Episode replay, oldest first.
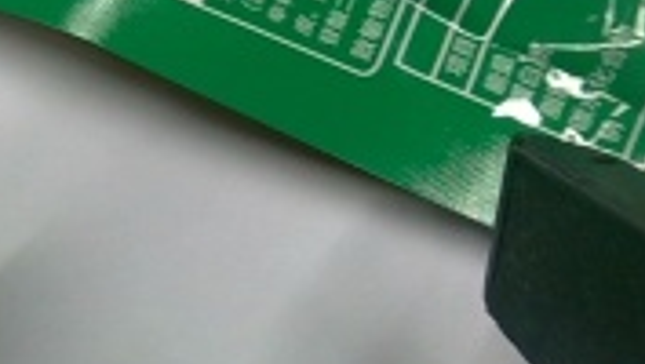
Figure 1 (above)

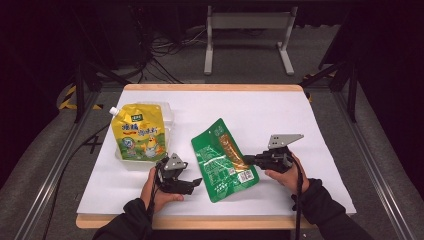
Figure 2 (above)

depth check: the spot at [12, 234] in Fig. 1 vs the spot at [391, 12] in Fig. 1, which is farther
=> The spot at [391, 12] in Fig. 1.
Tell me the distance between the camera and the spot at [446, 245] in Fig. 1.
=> 13.1 cm.
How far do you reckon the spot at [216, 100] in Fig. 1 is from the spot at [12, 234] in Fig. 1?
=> 3.8 cm.
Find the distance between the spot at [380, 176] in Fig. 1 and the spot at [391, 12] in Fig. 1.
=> 2.7 cm.
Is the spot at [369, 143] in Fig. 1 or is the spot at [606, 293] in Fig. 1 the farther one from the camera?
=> The spot at [369, 143] in Fig. 1.
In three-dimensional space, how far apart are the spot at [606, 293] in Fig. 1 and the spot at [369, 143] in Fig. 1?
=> 5.1 cm.
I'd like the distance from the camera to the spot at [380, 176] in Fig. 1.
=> 12.9 cm.
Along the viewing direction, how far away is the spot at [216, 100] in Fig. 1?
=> 12.5 cm.
